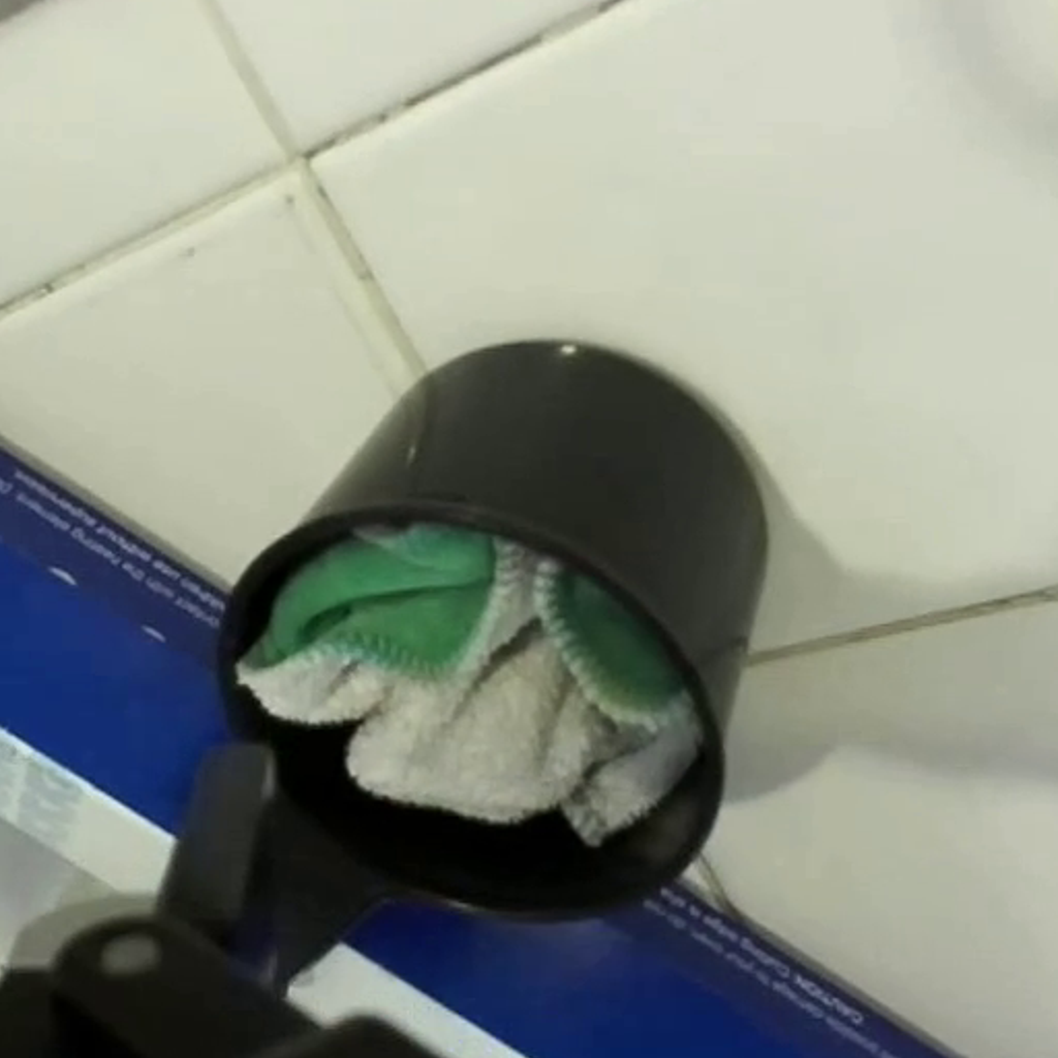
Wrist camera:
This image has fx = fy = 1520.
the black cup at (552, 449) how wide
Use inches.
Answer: Approximately 2.8 in
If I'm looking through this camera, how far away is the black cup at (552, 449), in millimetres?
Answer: Approximately 218 mm
